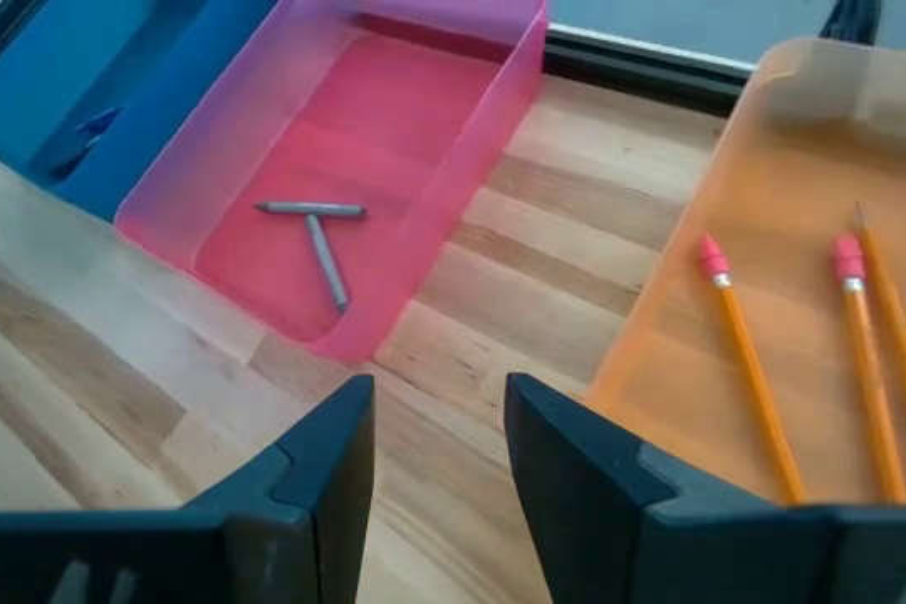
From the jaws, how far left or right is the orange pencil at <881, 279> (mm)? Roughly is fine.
228 mm right
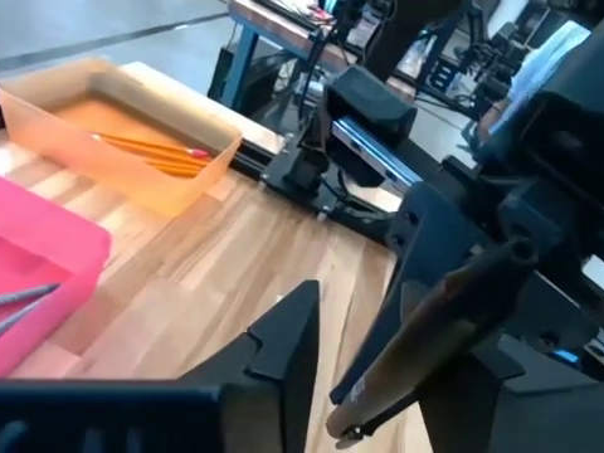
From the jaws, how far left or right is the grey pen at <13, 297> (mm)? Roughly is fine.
295 mm left
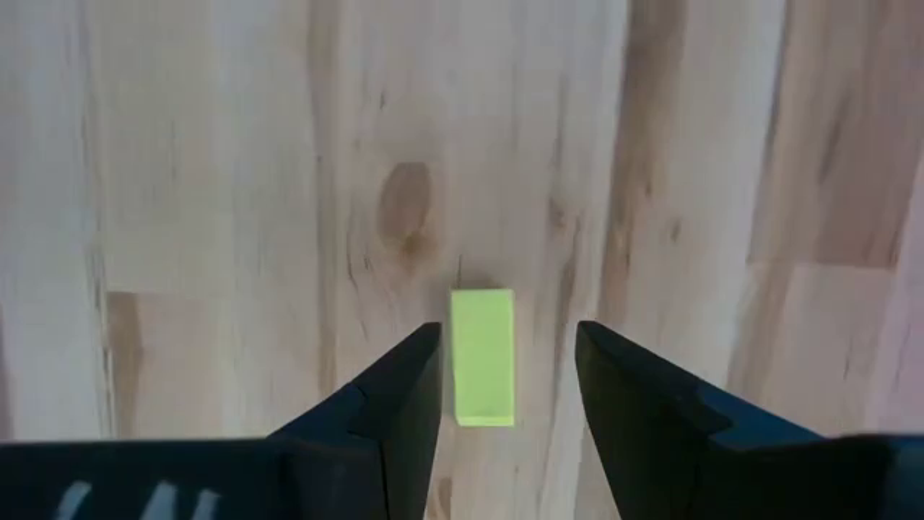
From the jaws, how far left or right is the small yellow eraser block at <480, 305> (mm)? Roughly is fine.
8 mm left
